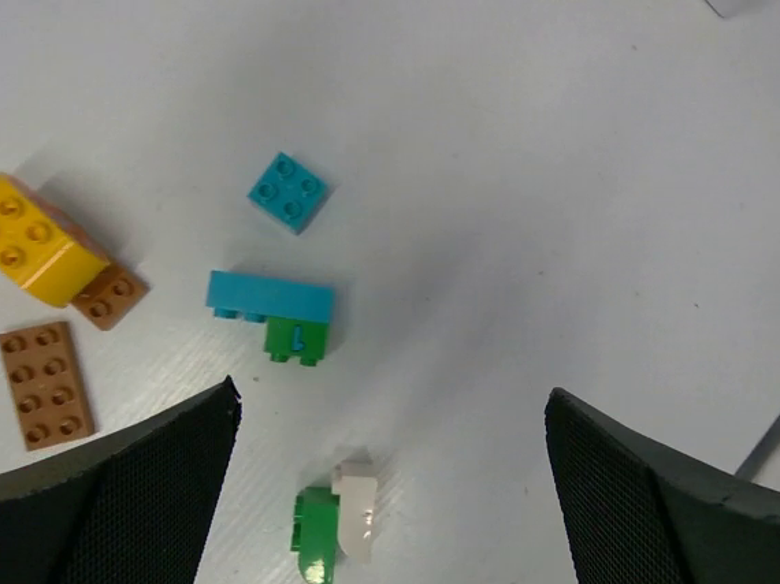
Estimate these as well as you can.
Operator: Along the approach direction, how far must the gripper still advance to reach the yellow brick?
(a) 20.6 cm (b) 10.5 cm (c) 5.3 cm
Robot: (b) 10.5 cm
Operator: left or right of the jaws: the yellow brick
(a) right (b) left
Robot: (b) left
